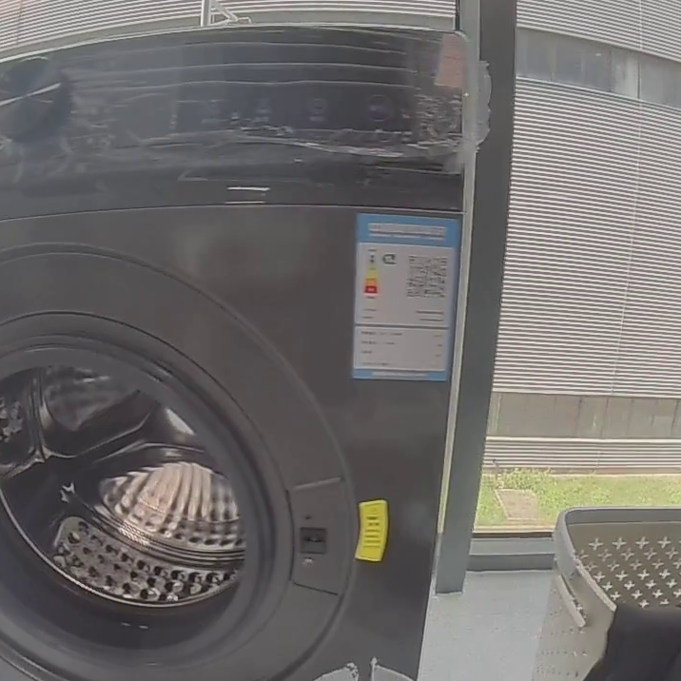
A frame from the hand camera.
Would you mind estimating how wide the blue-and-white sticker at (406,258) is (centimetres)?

Close to 6.6 centimetres.

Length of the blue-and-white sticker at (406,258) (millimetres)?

108 millimetres, roughly.

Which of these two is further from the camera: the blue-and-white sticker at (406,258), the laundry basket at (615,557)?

The laundry basket is more distant.

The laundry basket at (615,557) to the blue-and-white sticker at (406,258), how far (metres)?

Looks like 0.611 metres.

